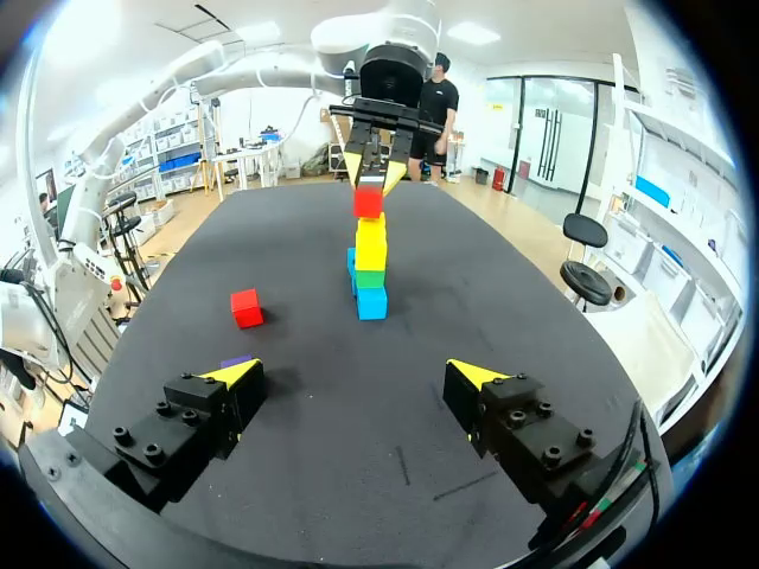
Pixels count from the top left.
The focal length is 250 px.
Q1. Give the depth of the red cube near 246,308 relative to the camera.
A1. 246 millimetres

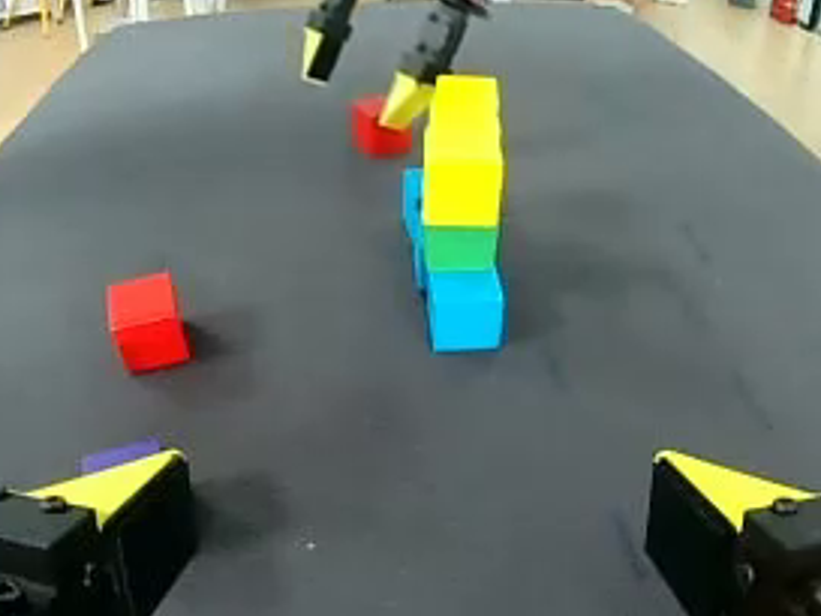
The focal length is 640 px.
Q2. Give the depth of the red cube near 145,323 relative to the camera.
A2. 246 millimetres

